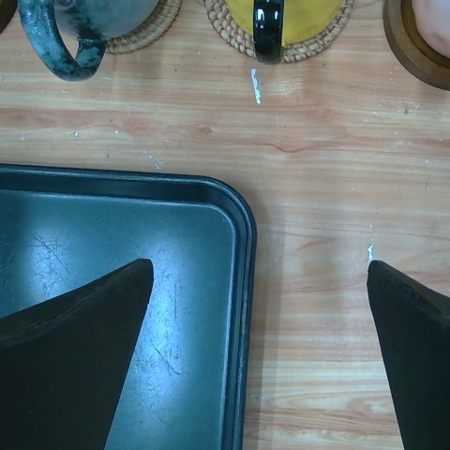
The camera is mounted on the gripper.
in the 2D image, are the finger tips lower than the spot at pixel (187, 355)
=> No.
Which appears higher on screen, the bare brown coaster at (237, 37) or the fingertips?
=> In the frame, the bare brown coaster at (237, 37) appears higher than the fingertips.
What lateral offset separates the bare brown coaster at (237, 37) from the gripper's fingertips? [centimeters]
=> 1.9 centimeters to the left to line up with the bare brown coaster at (237, 37).
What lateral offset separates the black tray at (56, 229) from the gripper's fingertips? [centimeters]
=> 14.6 centimeters to the left to line up with the black tray at (56, 229).
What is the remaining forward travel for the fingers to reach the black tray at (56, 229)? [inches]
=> 3.1 inches.
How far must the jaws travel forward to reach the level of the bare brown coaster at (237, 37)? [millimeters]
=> Around 183 millimeters forward.
